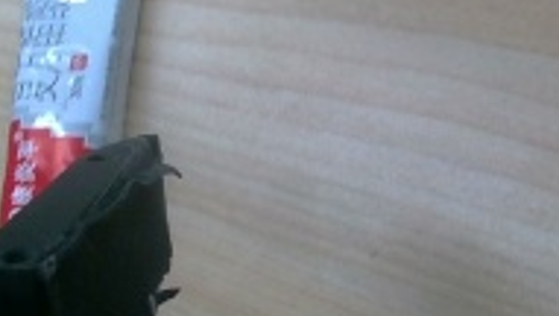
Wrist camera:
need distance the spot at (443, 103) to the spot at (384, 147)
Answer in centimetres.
Around 1.8 cm
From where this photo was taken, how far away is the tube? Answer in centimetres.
Around 14.5 cm
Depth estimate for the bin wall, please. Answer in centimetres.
No bin wall visible
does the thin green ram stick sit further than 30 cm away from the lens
Not in the image
